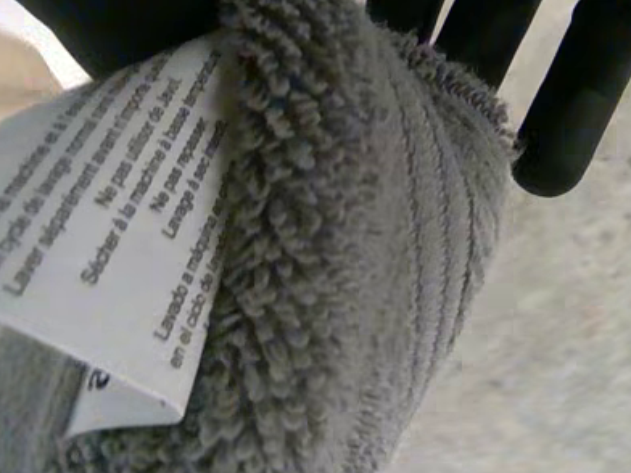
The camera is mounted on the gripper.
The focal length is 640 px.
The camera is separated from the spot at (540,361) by 63.5 cm.
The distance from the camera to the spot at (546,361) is 63.2 cm.
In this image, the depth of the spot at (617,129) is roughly 62.6 cm.
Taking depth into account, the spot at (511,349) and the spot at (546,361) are 3.6 cm apart.
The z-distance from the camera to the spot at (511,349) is 64.8 cm.
